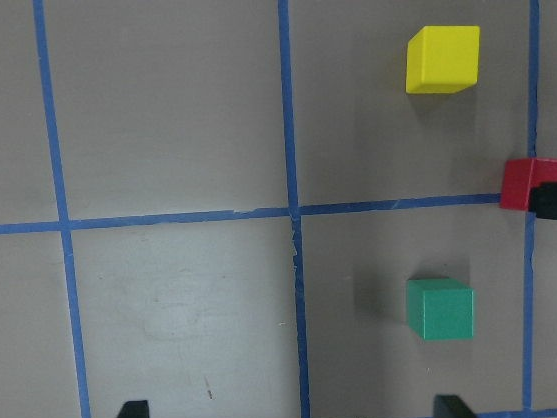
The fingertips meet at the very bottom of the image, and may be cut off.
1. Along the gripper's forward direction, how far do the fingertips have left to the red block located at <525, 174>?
28.2 cm
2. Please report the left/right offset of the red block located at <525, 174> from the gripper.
Right 24.4 cm
